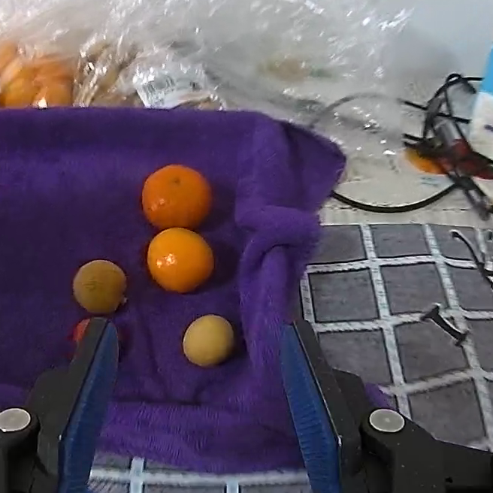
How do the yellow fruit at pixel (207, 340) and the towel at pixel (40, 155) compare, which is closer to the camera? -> The yellow fruit, it seems.
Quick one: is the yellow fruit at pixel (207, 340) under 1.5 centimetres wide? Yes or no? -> no
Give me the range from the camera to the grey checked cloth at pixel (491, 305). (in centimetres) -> I'd say 23.4 centimetres.
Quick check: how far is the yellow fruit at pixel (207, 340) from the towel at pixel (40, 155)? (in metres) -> 0.193 metres
